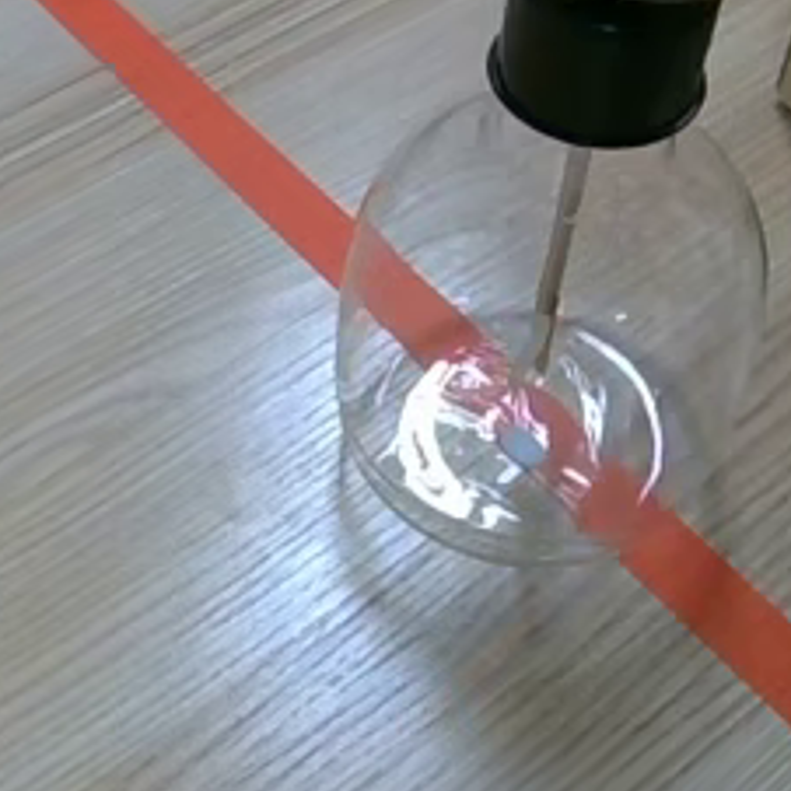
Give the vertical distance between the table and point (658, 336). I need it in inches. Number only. 2.8
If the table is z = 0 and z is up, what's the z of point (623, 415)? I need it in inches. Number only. 2.0
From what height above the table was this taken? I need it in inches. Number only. 11.4
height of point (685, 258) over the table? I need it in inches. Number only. 3.3
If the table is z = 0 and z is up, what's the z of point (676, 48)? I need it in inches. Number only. 5.3
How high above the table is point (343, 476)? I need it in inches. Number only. 0.0
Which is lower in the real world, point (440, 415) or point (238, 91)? point (238, 91)
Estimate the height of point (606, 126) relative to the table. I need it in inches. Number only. 4.6
